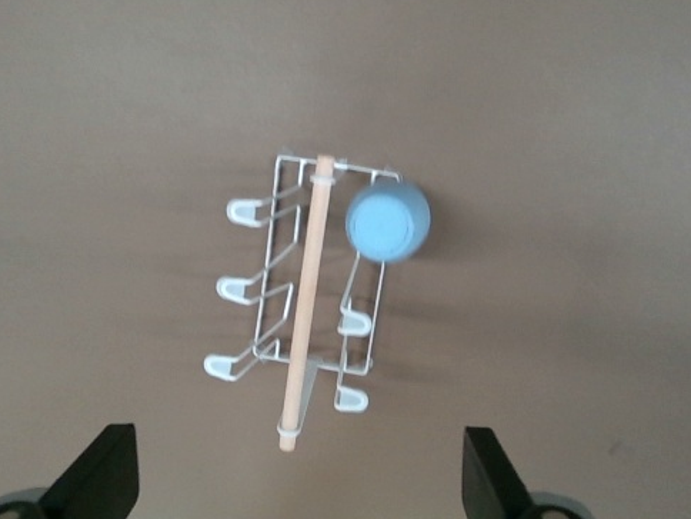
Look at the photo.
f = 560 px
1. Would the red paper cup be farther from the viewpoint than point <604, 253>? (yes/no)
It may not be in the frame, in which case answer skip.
skip
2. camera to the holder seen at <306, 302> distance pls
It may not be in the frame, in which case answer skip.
45 cm
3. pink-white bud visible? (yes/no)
No
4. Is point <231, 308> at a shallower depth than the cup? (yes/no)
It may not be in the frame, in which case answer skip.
No
